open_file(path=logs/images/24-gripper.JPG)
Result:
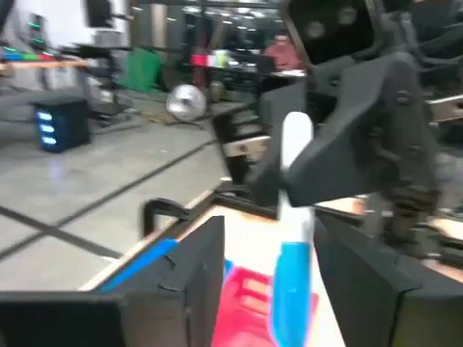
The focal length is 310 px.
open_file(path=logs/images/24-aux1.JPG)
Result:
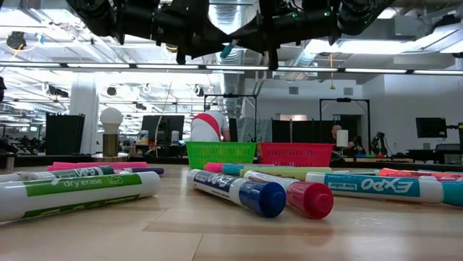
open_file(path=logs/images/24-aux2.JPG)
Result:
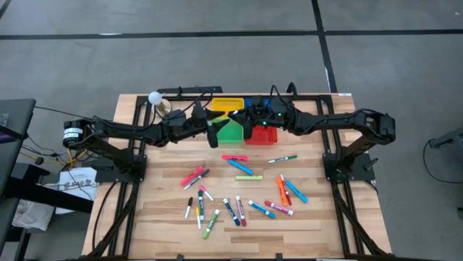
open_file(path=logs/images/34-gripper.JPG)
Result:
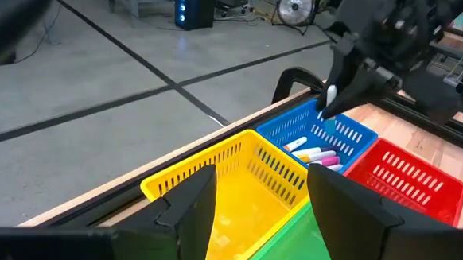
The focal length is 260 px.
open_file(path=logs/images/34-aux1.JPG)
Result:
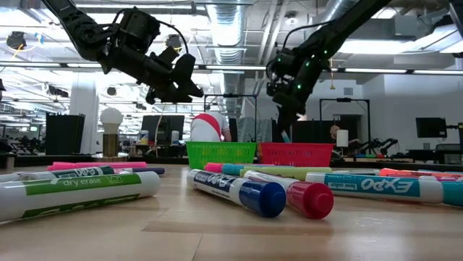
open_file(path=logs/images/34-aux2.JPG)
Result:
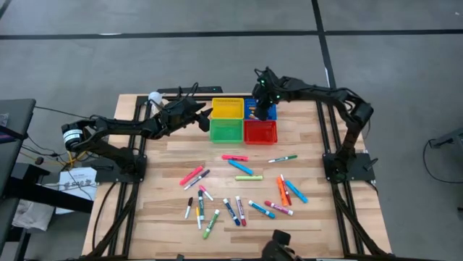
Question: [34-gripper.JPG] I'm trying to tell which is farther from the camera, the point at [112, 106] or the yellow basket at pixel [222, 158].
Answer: The point at [112, 106].

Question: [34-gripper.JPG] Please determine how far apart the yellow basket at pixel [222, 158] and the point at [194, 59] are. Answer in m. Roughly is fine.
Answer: 2.5m

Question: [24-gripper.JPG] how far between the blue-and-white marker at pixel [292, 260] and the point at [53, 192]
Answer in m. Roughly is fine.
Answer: approx 2.8m

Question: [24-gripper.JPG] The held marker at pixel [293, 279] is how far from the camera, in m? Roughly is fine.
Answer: 0.1m or so.

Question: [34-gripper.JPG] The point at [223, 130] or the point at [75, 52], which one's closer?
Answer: It's the point at [223, 130].

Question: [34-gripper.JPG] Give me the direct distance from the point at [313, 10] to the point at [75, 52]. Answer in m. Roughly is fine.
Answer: Just about 3.3m.

